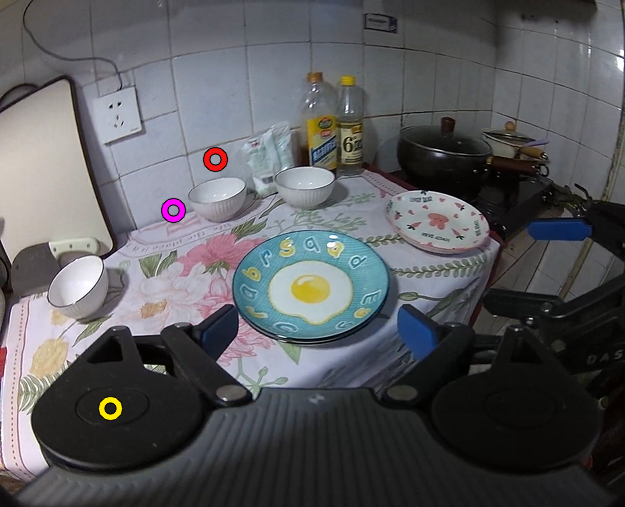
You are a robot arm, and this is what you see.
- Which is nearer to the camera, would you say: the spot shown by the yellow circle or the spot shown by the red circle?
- The spot shown by the yellow circle
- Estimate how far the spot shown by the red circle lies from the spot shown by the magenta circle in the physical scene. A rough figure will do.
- Roughly 142 millimeters
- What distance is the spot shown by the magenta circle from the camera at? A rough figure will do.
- Roughly 577 millimeters
